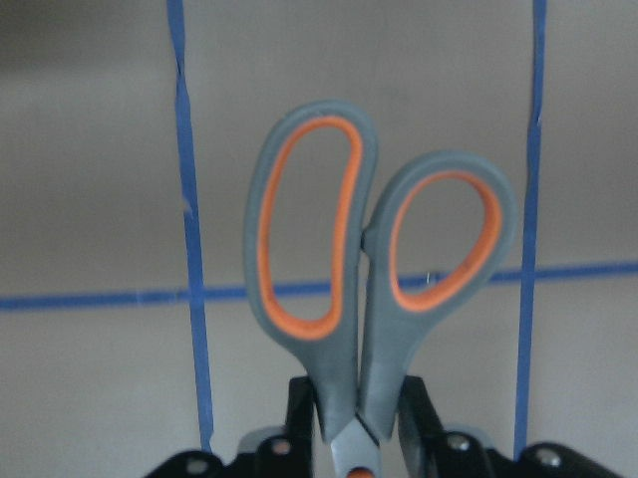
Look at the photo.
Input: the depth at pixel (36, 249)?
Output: approximately 32.9 cm
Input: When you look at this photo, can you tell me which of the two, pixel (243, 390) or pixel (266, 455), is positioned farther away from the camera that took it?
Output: pixel (243, 390)
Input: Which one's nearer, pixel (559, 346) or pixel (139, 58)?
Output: pixel (139, 58)
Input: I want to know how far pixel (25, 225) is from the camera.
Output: approximately 32.6 cm
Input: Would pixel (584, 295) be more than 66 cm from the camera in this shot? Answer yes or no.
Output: no
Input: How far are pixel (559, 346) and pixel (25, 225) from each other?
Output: approximately 41.1 cm
